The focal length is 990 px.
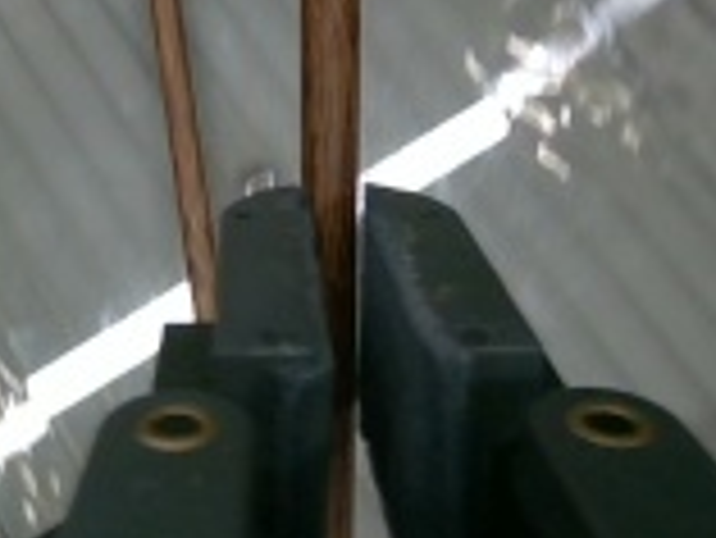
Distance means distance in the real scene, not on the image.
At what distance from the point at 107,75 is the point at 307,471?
0.15 meters

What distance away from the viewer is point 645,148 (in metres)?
0.20

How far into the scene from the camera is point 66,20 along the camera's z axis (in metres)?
0.20

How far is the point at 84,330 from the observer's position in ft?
0.62

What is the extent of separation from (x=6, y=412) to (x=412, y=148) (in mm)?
94

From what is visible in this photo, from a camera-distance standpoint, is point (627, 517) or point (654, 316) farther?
point (654, 316)

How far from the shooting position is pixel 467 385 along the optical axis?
0.235ft

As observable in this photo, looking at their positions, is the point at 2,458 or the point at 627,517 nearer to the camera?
the point at 627,517

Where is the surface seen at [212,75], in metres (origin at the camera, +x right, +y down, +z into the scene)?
(-0.030, -0.040, 0.200)

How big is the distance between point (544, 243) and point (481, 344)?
0.12 metres

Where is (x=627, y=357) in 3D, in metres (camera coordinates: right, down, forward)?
(0.049, 0.016, 0.189)

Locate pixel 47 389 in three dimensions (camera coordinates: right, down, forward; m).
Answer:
(-0.059, 0.023, 0.185)

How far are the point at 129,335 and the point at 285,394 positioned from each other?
123mm

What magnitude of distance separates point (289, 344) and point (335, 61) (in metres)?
0.03

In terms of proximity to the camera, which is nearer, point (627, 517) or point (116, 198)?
point (627, 517)

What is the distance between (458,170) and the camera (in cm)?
19.6

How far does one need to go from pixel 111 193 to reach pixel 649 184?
4.12 inches

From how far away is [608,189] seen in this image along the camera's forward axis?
0.20 metres

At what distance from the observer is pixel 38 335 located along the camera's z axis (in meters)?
0.19

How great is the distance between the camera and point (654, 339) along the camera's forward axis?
190mm

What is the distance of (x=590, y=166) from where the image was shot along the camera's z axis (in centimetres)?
19.6
